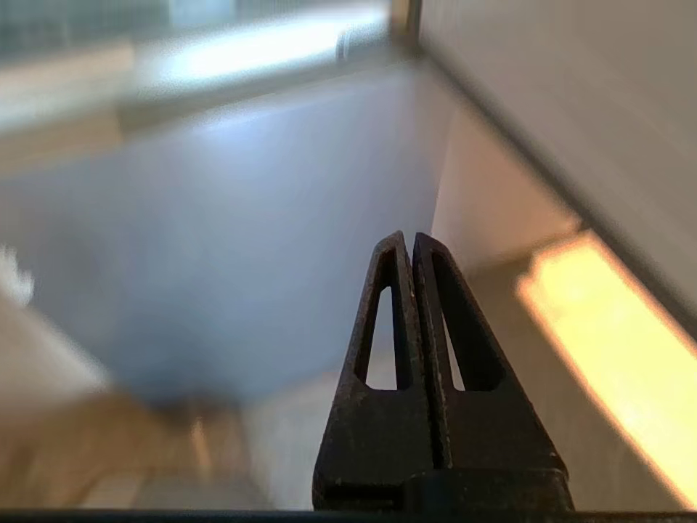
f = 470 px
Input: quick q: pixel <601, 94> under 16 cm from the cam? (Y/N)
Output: N
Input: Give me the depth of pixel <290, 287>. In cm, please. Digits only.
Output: 82.3
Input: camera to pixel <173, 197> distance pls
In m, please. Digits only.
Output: 0.580
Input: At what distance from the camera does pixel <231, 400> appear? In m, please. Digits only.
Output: 1.092
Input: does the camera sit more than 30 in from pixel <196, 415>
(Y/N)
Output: Y
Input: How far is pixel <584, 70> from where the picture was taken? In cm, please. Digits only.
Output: 32.7
